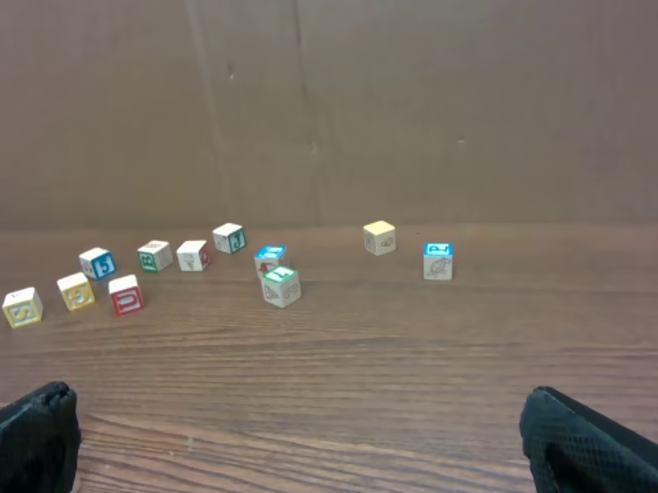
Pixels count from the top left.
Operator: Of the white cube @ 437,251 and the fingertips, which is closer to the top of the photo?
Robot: the white cube @ 437,251
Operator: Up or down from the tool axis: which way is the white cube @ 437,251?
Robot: down
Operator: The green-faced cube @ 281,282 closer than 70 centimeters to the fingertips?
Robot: yes
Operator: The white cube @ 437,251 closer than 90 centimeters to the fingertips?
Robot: yes
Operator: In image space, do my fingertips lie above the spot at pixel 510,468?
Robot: yes
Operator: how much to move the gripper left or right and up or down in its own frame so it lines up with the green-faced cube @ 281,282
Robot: left by 3.1 centimeters, down by 15.5 centimeters
